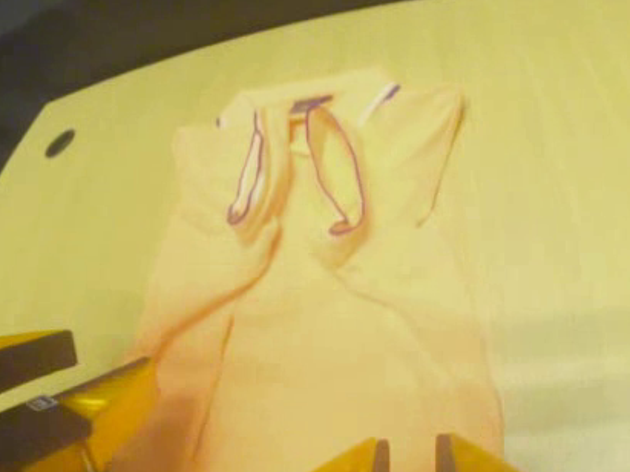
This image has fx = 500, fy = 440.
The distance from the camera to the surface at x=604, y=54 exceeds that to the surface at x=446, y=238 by 88 millimeters.
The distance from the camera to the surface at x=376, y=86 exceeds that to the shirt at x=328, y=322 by 140 millimeters.
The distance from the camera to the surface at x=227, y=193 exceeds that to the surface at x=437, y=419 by 154 millimeters.
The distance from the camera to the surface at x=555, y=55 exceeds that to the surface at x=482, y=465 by 270 millimeters.
